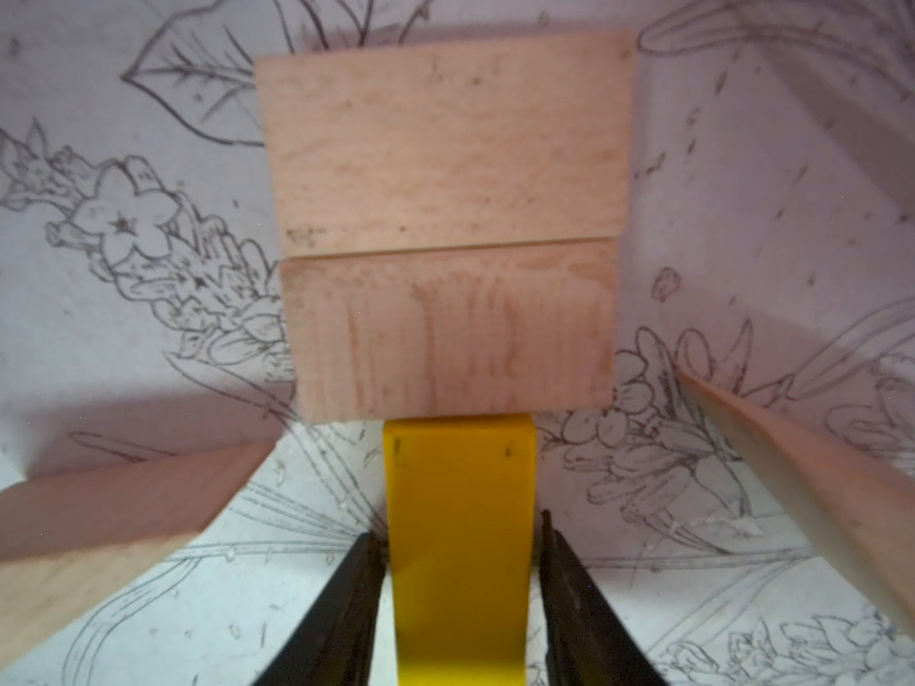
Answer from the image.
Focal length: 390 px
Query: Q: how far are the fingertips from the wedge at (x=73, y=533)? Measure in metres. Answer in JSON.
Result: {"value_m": 0.077}
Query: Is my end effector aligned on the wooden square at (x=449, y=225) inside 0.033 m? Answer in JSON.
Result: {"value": false}
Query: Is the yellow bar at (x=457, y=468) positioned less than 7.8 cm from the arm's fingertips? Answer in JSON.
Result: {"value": true}
